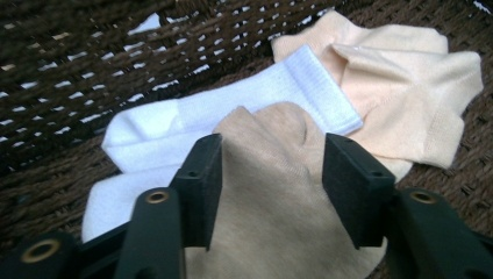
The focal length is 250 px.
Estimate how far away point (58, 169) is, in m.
0.161
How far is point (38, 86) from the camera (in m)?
0.134
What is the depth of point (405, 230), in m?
0.061
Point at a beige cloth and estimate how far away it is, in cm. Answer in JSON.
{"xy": [409, 84], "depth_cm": 15.5}
